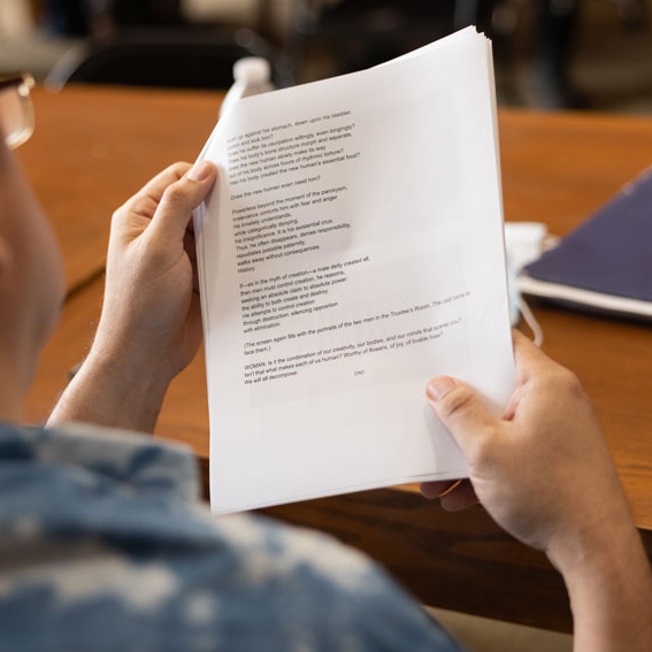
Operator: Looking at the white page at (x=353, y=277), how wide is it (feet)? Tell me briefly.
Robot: The physical width of the white page at (x=353, y=277) comes out to 0.7 feet.
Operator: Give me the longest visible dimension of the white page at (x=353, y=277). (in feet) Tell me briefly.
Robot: The actual length of the white page at (x=353, y=277) is close to 0.9 feet.
